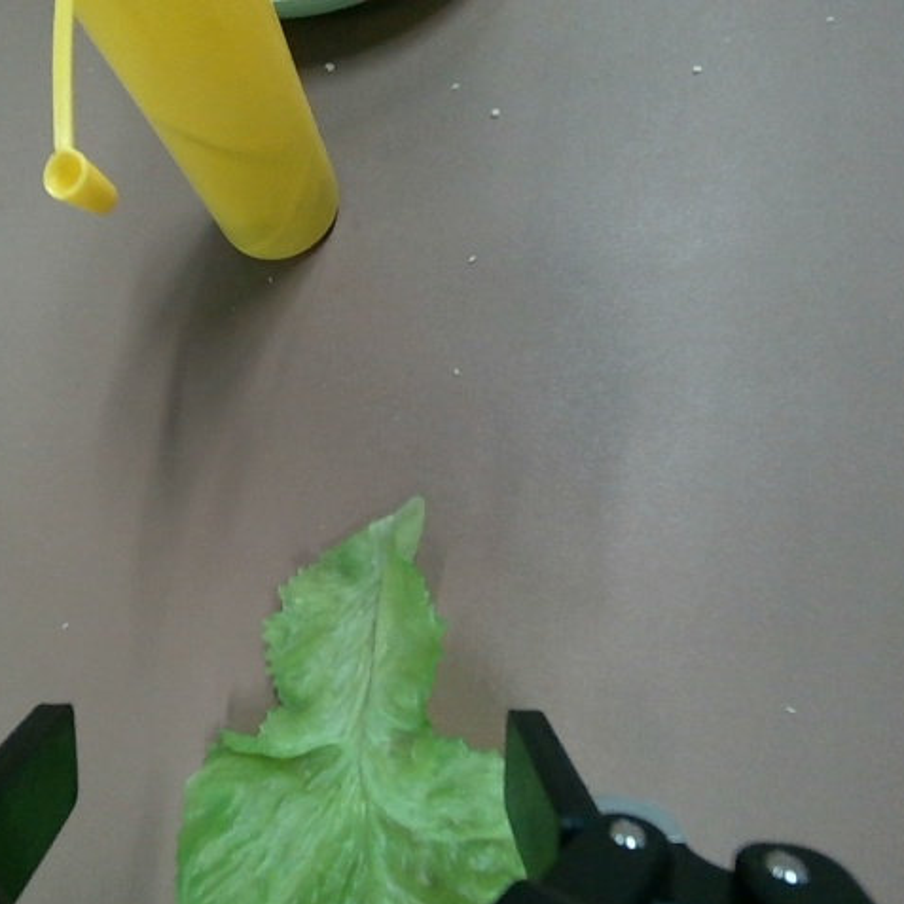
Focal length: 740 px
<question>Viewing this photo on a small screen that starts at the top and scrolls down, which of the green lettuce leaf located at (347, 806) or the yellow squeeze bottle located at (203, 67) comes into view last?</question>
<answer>the green lettuce leaf</answer>
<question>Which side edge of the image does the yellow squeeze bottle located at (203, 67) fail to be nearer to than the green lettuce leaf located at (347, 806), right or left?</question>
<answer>right</answer>
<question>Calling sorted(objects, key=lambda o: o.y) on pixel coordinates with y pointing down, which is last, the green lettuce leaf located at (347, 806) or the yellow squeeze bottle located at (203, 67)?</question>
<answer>the green lettuce leaf</answer>
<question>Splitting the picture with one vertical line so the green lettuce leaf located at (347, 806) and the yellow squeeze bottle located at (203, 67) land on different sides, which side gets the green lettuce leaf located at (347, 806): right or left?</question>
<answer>right</answer>
